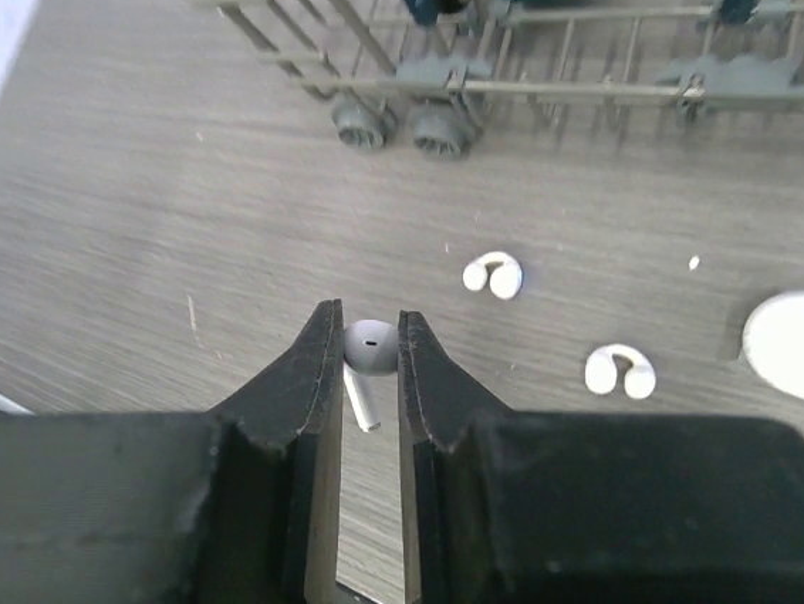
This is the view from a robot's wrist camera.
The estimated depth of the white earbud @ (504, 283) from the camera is 26.0 cm.
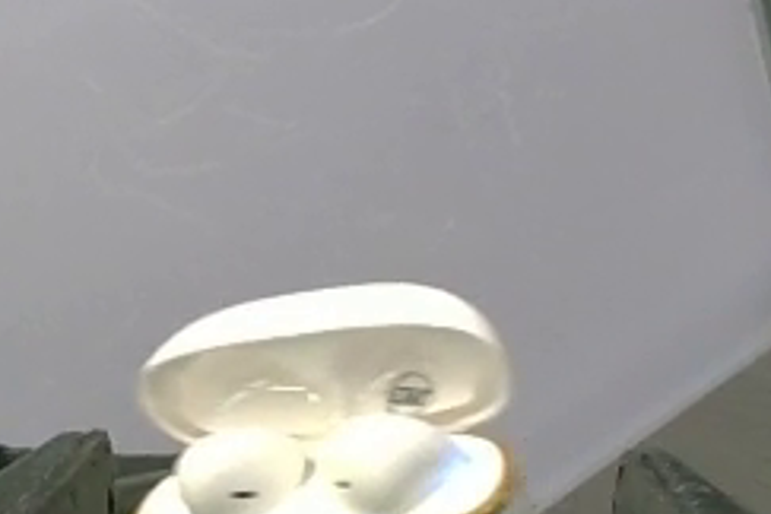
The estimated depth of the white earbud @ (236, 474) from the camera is 16.0 cm.
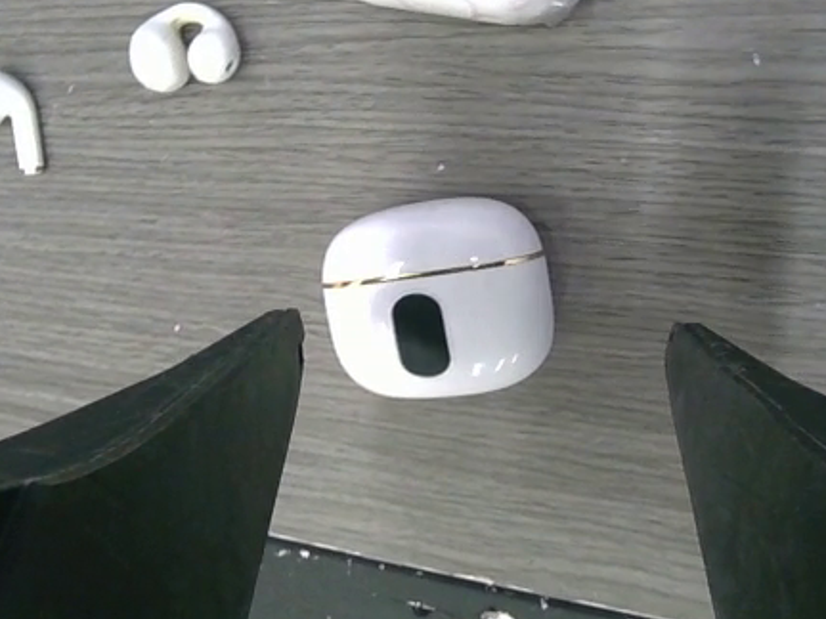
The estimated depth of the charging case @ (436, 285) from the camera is 16.2 cm.
